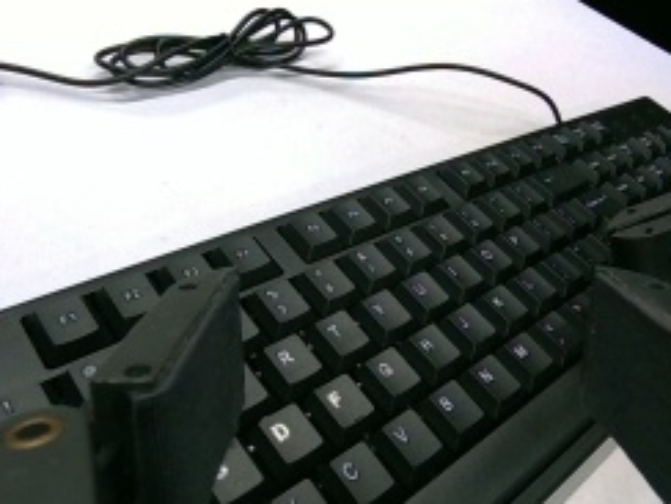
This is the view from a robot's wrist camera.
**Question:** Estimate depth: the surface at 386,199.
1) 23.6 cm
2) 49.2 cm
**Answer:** 1)

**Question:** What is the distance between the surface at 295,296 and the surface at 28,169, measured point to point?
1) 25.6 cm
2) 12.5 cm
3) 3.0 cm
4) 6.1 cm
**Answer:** 2)

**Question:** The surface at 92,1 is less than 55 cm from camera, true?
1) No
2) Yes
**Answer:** 2)

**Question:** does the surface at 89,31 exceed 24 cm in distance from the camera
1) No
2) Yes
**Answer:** 2)

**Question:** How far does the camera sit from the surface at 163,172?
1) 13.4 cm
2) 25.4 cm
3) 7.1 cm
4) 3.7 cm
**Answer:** 2)

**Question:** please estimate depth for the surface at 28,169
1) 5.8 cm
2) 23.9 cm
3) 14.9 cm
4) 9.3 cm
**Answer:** 2)

